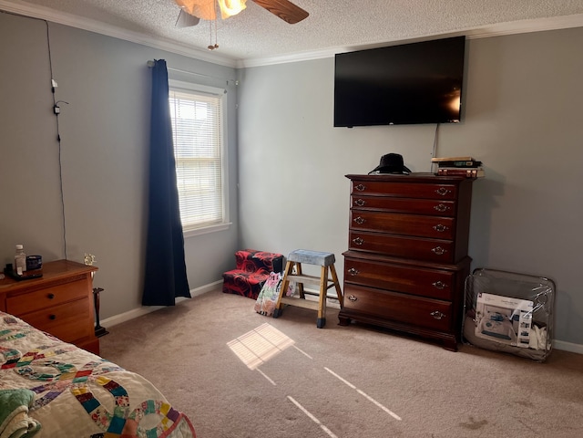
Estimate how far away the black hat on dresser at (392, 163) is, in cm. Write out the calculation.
Opposite edges: (369, 172), (411, 172)
Physical size ≈ 35.5 cm
Size in the image = 411 - 369 = 42 px
Focal length ≈ 410 px
Depth = focal length * physical size / size in the image = 410 * 35.5 / 42 = 346.5 cm
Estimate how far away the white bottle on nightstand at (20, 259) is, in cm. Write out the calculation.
Opposite edges: (20, 244), (20, 275)
Physical size ≈ 20.4 cm
Size in the image = 275 - 244 = 31 px
Depth = focal length * physical size / size in the image = 410 * 20.4 / 31 = 269.8 cm
